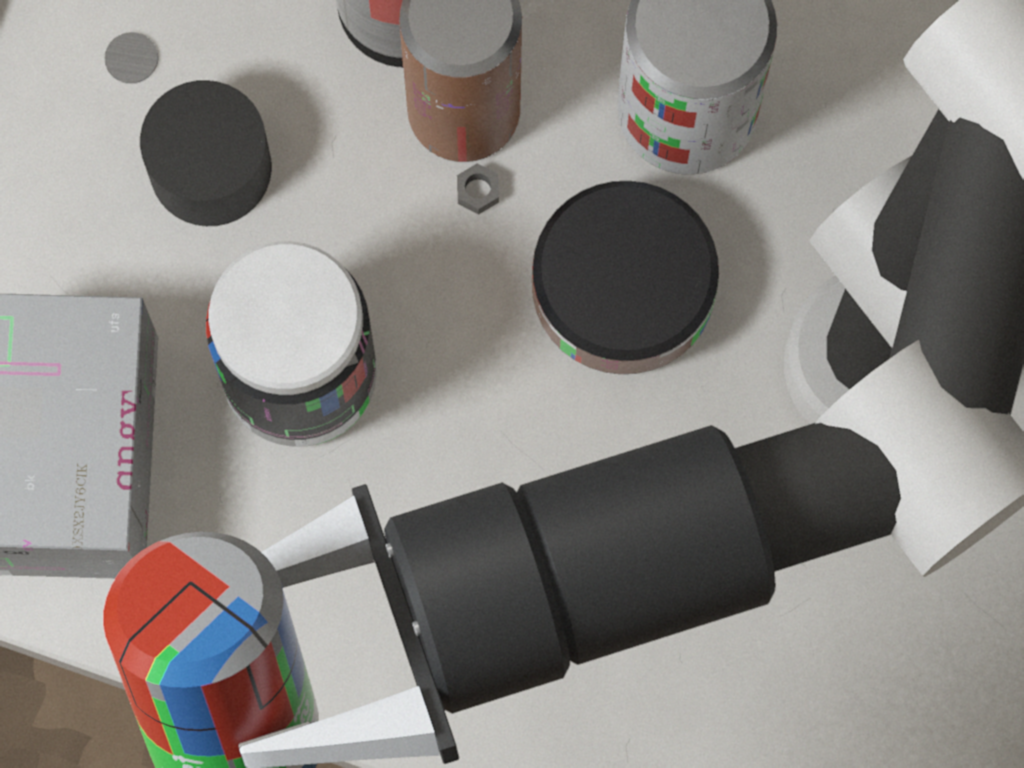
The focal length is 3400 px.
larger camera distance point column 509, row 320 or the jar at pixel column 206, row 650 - Point column 509, row 320.
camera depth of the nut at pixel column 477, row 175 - 5.2 feet.
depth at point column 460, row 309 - 5.2 feet.
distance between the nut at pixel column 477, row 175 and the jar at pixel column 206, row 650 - 1.6 feet.
